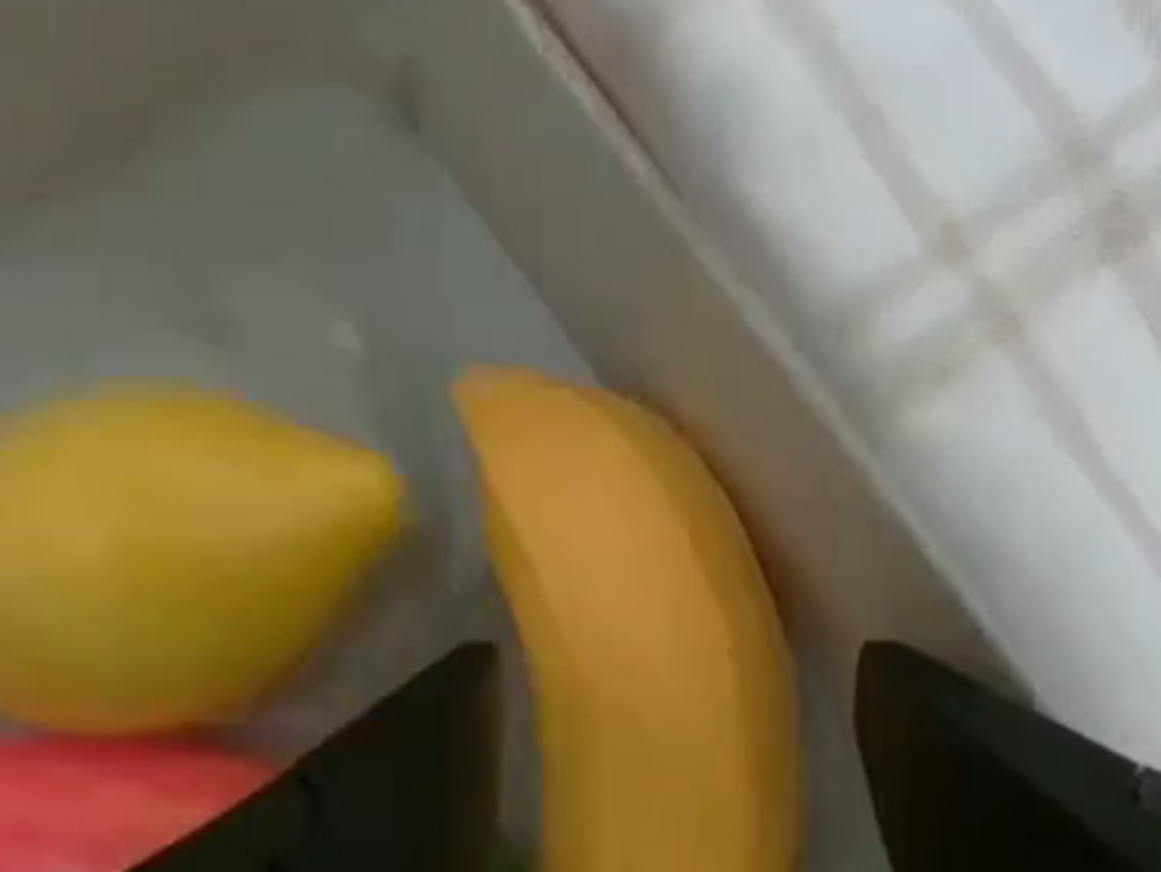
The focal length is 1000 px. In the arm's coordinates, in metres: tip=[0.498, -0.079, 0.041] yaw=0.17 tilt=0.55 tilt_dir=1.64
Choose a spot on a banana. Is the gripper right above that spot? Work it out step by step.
Banana: at (639, 682)
Where the gripper would land: (684, 696)
Offset right in the image ≈ -0.005 m
Offset up in the image ≈ 0.001 m
Image right, in the arm's axes = (cos(yaw), sin(yaw)) = (cos(0.17), sin(0.17)) = (0.986, 0.169)
Image up, in the arm's axes = (-sin(yaw), cos(yaw)) = (-0.169, 0.986)
Move = offset right × image right + offset up × image up = -0.005 × (0.986, 0.169) + 0.001 × (-0.169, 0.986) = (-0.005, 0.000) m
Target = tip + move = (0.498, -0.079) + (-0.005, 0.000) = (0.493, -0.079) m
Length of the move = √((-0.005)² + 0.000²) = 0.005 m
Lined up (within 0.02 m)? 0.005 < 0.02, so yes
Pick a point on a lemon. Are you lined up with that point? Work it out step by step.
Lemon: at (149, 559)
Where the gripper would land: (684, 696)
Offset right in the image ≈ -0.058 m
Offset up in the image ≈ 0.014 m
Image right, in the arm's axes = (cos(yaw), sin(yaw)) = (cos(0.17), sin(0.17)) = (0.986, 0.169)
Image up, in the arm's axes = (-sin(yaw), cos(yaw)) = (-0.169, 0.986)
Move = offset right × image right + offset up × image up = -0.058 × (0.986, 0.169) + 0.014 × (-0.169, 0.986) = (-0.060, 0.004) m
Target = tip + move = (0.498, -0.079) + (-0.060, 0.004) = (0.438, -0.075) m
Length of the move = √((-0.060)² + 0.004²) = 0.060 m
Lined up (within 0.02 m)? 0.060 ≥ 0.02, so no
